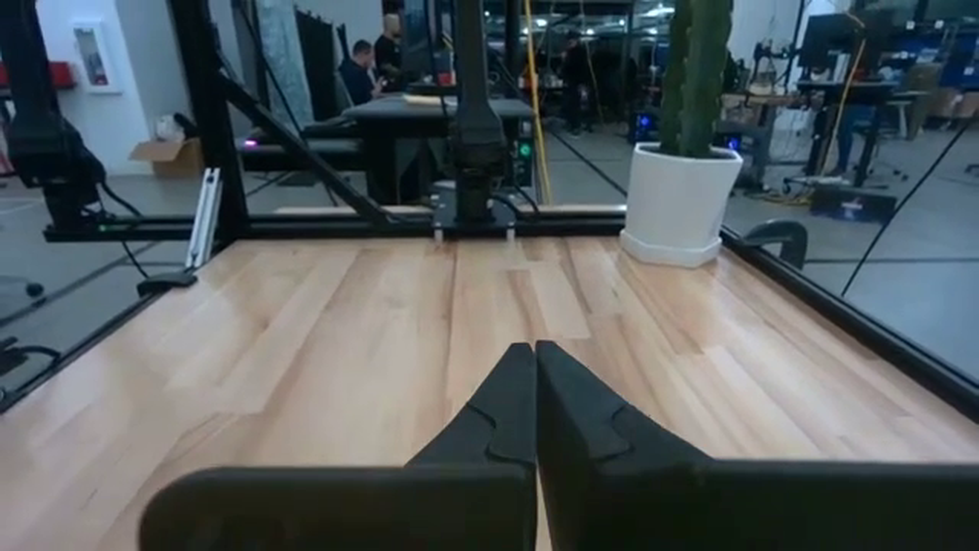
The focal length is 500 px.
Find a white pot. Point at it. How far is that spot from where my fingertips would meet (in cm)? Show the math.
Where the fingertips would meet: at (533, 362), depth ≈ 10.9 cm
White pot: at (681, 185), depth ≈ 59.7 cm
Forward = object depth - fingertip depth = 59.7 - 10.9 = 48.8 cm
Right of the fingertips ≈ 22.6 cm
Down from the fingertips ≈ -13.0 cm
Distance = √(forward² + right² + down²) = √(48.8² + 22.6² + (-13.0)²) = 55.3 cm
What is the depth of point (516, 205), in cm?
80.9
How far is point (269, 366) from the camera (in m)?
0.430
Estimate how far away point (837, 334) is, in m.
0.479
